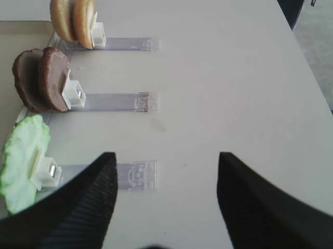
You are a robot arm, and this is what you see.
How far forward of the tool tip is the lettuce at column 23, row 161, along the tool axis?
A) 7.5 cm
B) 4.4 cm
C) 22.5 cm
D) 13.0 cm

D

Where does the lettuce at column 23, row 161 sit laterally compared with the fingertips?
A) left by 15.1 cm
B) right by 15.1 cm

A

